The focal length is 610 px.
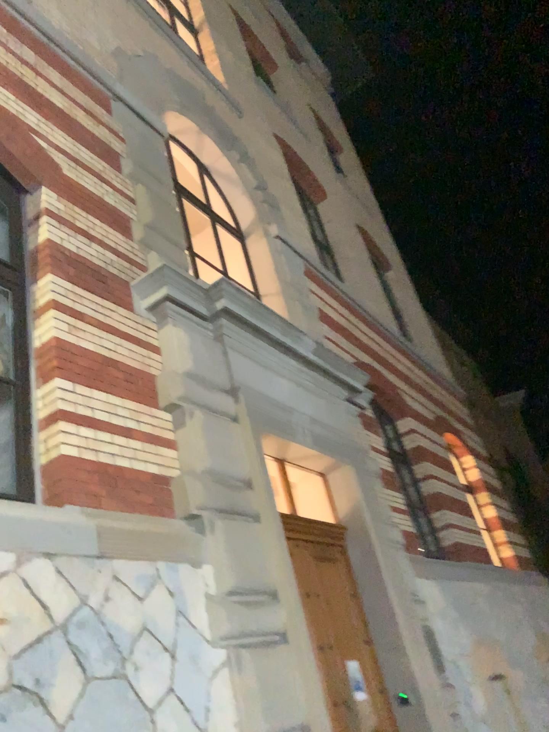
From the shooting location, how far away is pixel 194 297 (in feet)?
15.8

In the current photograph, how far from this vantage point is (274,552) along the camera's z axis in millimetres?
4133

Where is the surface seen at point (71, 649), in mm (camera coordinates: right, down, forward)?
(-875, 1261, 2635)

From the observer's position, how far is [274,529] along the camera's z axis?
168 inches

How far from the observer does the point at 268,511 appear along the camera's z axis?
4355 mm

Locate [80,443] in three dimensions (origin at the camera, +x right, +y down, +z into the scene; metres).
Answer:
(-1.10, 0.48, 3.46)

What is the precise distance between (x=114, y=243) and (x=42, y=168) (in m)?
0.72

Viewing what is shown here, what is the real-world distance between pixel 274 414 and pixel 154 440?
1228mm

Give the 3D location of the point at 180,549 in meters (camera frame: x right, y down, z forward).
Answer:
(-0.54, 1.11, 3.53)

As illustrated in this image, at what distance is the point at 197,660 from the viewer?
3.20 metres

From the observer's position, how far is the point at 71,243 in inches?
171

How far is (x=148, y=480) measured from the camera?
3740mm

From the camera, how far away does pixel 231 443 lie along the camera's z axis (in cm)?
438

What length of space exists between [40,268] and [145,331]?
836 millimetres

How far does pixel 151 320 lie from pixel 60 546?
2.06 metres

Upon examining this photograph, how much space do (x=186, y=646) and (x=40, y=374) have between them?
5.91 ft

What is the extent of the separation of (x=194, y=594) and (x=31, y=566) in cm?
105

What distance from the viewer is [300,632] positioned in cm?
385
